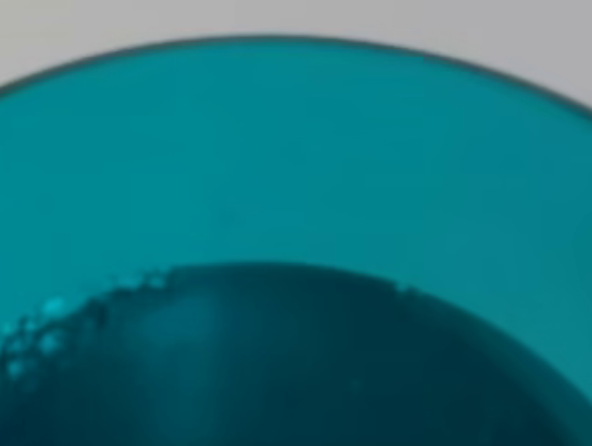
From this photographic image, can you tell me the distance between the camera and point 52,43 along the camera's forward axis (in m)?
0.244

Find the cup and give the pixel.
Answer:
[246,254]

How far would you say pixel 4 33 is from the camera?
0.248 meters

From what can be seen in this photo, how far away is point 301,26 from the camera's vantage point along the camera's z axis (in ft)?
0.820

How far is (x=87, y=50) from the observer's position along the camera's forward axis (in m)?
0.242
